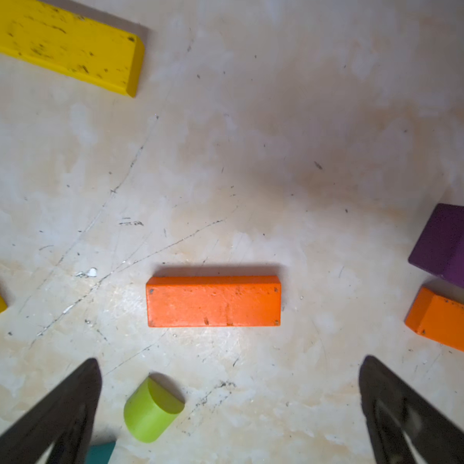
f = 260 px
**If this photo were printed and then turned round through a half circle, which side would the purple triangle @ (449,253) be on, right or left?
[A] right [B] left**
B

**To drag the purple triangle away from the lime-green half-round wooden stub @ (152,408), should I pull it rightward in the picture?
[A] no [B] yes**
B

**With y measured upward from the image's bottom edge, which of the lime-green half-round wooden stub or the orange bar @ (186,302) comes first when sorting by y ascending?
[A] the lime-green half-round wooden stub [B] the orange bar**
A

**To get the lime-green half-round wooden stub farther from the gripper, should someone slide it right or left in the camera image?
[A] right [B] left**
B

